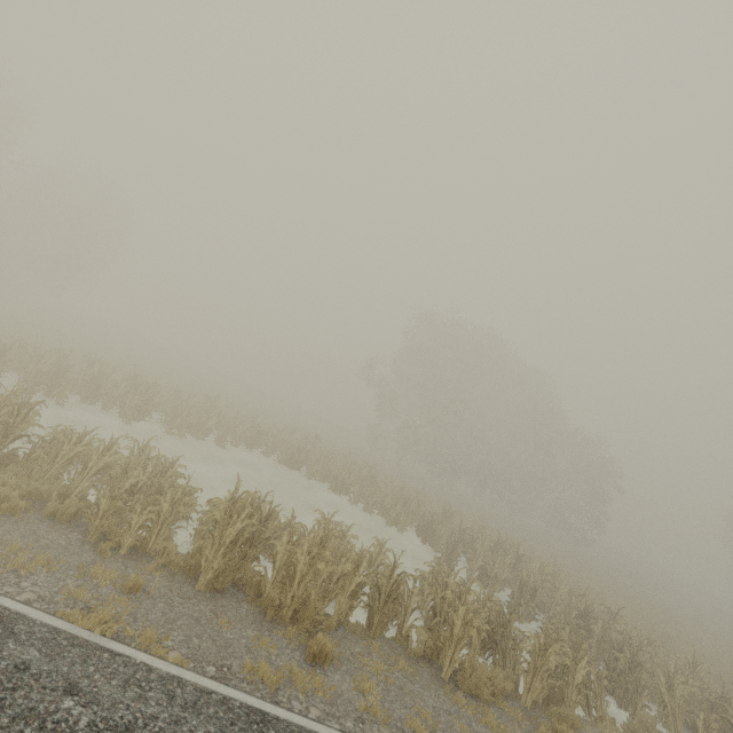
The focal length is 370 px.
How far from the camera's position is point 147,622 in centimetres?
602

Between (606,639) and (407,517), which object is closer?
(606,639)

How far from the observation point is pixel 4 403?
328 inches

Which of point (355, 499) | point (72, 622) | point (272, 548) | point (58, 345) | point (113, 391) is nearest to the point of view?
point (72, 622)

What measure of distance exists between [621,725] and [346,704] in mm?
8555

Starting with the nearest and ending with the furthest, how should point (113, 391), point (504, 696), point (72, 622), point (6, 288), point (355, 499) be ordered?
1. point (72, 622)
2. point (504, 696)
3. point (113, 391)
4. point (355, 499)
5. point (6, 288)

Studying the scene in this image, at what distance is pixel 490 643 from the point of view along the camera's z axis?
10023mm

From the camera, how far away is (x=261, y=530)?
8.70 meters

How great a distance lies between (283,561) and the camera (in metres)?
7.85

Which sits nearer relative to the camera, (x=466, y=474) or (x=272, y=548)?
(x=272, y=548)

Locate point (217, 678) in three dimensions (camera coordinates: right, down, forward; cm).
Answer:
(-225, 471, 553)

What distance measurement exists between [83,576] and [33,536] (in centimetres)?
140

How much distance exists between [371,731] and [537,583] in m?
11.0

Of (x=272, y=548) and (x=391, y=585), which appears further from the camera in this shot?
(x=272, y=548)

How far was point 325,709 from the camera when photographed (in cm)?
587

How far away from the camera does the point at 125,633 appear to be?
218 inches

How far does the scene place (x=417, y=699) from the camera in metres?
7.01
